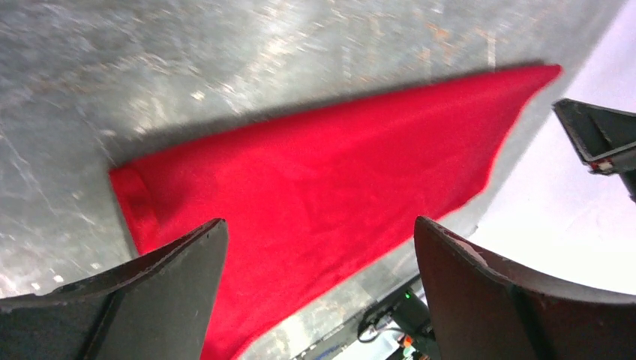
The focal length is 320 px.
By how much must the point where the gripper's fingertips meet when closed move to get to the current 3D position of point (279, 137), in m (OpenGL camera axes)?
(-0.021, 0.041, -0.018)

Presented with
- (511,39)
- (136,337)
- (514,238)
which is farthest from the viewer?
(514,238)

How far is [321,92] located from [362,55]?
32 millimetres

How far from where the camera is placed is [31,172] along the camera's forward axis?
0.361 feet

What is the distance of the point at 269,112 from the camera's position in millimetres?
162

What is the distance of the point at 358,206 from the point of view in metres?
0.277

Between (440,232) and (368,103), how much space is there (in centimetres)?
11.4

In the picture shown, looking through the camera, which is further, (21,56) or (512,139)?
(512,139)

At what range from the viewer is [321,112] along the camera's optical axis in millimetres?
184

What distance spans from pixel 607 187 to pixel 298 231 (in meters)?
0.612

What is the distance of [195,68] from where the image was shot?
0.412ft

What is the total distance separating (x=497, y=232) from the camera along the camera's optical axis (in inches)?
29.21

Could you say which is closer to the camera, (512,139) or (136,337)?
(136,337)

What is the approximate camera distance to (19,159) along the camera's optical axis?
0.106 meters

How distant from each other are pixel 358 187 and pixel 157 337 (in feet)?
0.625

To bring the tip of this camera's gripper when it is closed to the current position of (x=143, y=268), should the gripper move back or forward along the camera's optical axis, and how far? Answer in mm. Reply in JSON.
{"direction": "back", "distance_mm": 62}

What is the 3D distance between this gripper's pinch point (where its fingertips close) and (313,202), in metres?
0.078

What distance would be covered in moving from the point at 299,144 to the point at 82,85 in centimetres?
10.0

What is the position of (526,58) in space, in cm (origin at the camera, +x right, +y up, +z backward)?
(21.7, 13.1, -34.3)

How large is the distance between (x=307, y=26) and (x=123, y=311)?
13.0cm

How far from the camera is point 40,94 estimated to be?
9.9 centimetres

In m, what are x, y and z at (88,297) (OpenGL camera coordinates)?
(-0.045, -0.022, -0.062)

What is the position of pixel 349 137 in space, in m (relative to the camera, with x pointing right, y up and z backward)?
(0.016, 0.028, -0.206)

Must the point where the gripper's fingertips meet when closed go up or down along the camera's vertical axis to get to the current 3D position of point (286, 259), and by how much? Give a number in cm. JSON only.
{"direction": "down", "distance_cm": 4.2}

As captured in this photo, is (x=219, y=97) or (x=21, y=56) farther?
(x=219, y=97)

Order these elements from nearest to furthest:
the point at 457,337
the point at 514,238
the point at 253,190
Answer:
the point at 457,337, the point at 253,190, the point at 514,238

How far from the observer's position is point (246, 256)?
215 millimetres
